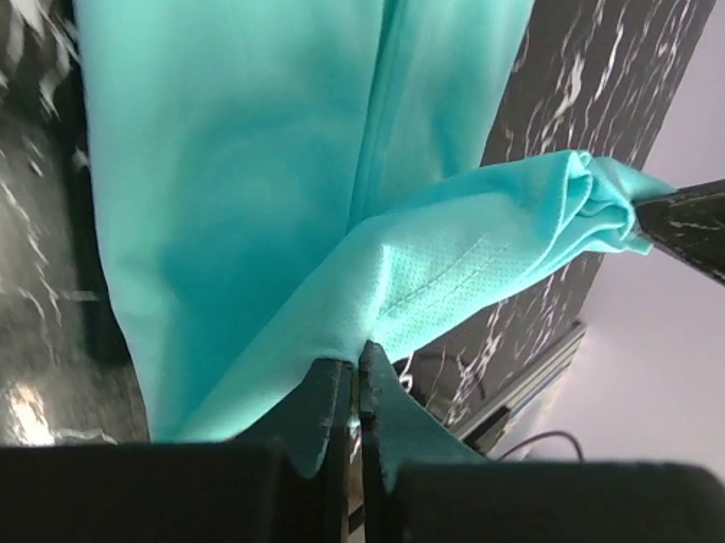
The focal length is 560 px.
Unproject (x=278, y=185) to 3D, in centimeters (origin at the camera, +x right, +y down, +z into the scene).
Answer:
(-3.2, -3.3, 21.8)

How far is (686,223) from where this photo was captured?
244 millimetres

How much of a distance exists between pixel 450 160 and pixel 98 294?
0.18m

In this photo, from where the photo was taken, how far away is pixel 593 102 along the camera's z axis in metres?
0.43

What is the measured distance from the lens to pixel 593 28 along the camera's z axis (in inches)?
14.48

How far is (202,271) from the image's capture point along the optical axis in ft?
0.68

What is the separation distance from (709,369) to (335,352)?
747 millimetres

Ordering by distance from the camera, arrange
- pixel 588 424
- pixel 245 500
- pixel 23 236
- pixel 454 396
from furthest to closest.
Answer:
pixel 588 424, pixel 454 396, pixel 23 236, pixel 245 500

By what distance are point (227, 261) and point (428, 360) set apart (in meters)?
0.26

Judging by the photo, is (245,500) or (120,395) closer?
(245,500)

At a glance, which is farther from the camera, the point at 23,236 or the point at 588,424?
the point at 588,424

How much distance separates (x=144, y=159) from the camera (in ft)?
0.56

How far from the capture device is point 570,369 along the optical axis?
0.86 m

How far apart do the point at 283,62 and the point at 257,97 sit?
0.01 m

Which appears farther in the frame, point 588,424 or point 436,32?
point 588,424

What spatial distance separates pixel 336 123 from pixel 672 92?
487mm

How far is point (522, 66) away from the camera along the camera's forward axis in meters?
0.33

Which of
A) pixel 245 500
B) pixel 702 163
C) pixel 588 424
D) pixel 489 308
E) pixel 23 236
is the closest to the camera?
pixel 245 500

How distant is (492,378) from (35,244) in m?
0.50

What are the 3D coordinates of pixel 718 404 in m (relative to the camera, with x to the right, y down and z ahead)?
(0.461, 0.172, 0.718)

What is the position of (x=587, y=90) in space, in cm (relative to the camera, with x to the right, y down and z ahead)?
(16.5, -13.3, 41.0)

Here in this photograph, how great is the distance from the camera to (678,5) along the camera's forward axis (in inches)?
18.15

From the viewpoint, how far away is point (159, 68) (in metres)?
0.16
